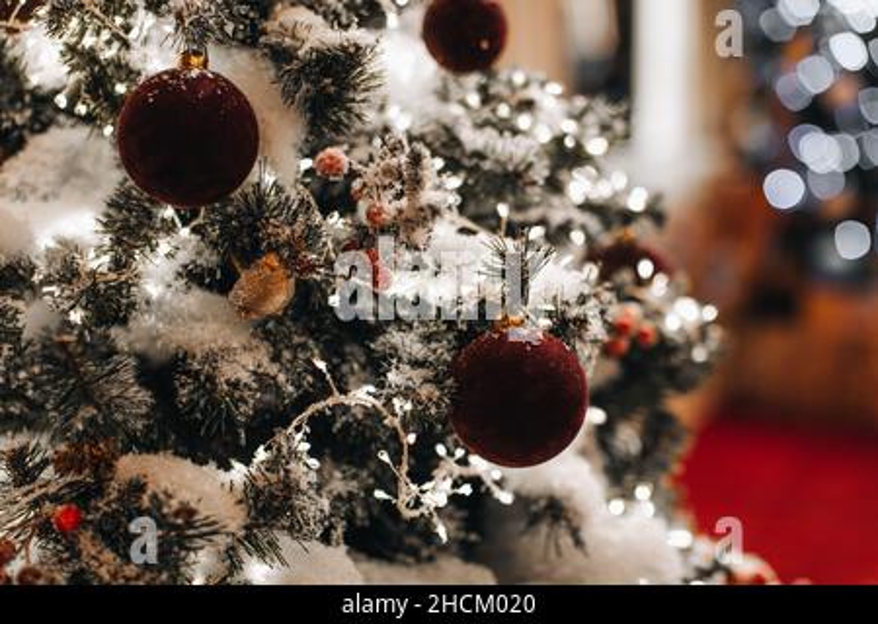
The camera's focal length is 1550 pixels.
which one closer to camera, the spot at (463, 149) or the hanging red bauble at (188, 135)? the hanging red bauble at (188, 135)
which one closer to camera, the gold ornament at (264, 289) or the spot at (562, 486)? the gold ornament at (264, 289)
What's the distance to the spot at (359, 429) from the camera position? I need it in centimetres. roughly 100.8 cm
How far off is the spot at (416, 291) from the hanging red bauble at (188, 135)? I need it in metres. roughly 0.190 m
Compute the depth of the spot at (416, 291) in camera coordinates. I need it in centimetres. roughly 97.6 cm
